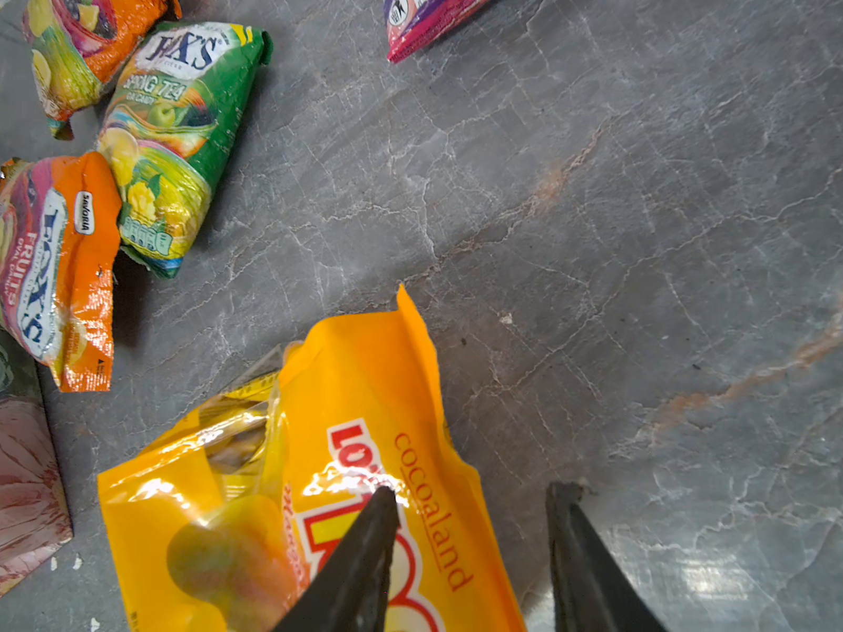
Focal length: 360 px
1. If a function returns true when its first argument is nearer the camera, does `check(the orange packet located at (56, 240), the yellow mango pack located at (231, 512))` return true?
No
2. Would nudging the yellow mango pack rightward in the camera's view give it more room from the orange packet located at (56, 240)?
Yes
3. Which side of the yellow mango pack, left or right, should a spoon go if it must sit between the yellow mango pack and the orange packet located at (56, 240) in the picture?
Left
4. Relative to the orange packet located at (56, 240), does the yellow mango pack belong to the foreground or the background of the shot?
The foreground
